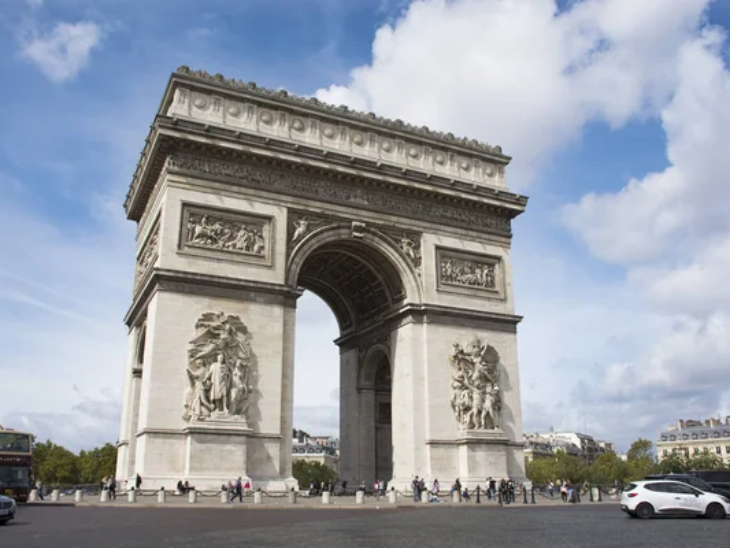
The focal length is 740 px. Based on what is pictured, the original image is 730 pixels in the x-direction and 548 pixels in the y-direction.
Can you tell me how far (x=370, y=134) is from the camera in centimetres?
3256

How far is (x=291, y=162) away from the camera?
29.7 metres

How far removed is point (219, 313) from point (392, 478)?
10.8 m

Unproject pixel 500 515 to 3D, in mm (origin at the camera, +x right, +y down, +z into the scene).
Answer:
(3737, 6660, 20277)

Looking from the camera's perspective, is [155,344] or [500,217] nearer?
[155,344]

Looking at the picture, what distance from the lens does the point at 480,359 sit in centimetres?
3150

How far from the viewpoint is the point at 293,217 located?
98.5ft

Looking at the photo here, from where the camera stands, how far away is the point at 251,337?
27.6 metres

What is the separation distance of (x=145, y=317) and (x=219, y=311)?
477 cm

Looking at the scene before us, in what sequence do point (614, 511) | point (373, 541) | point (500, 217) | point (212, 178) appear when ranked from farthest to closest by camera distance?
1. point (500, 217)
2. point (212, 178)
3. point (614, 511)
4. point (373, 541)

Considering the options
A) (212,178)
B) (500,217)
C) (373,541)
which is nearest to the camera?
(373,541)

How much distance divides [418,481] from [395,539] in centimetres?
1621

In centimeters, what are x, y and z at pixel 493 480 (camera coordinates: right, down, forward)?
(523, 837, 2989)

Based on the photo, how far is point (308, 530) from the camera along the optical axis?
47.6ft

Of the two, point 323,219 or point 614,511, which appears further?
point 323,219

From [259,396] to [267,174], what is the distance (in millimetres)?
8923

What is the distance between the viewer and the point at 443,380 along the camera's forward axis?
3107 cm

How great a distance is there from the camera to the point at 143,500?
77.1ft

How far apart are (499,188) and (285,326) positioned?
13.2 metres

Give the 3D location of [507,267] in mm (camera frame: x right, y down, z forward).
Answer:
(6676, -291, 34487)

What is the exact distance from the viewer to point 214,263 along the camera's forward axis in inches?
1094

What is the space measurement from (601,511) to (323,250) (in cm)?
1510

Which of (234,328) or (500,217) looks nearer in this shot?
(234,328)
